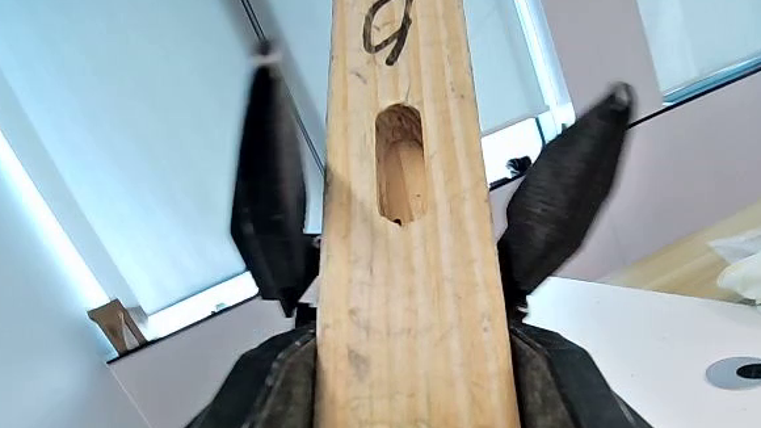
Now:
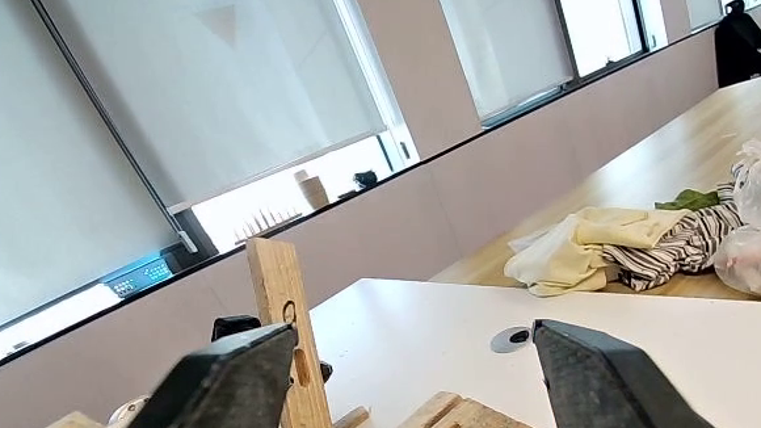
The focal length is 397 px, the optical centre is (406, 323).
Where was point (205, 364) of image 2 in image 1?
on the gripper
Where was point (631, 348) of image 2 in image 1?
on the gripper
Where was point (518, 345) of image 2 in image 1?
[751, 383]
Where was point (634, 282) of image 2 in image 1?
out of view
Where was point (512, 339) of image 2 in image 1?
[740, 372]
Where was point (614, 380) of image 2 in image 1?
on the gripper
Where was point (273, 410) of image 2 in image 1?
on the gripper
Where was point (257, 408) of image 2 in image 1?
on the gripper
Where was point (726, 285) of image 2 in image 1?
out of view
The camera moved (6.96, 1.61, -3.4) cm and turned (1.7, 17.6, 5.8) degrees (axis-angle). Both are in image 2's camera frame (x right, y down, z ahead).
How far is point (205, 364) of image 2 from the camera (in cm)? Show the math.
In image 1: it moves with the camera, so can't triangulate
Depth by eye ~ 7.0 cm
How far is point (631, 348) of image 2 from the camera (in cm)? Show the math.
In image 1: it moves with the camera, so can't triangulate
Depth by eye ~ 7.3 cm
